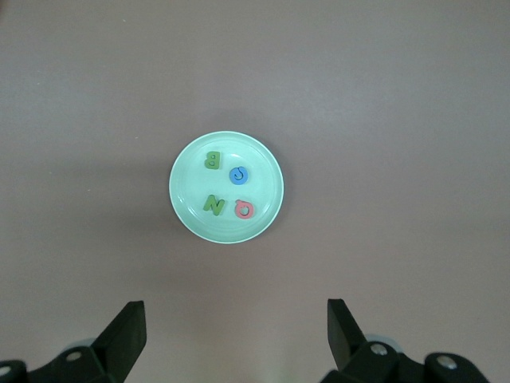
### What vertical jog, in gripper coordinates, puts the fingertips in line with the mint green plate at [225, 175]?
up by 44 millimetres

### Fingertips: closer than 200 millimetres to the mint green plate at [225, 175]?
no

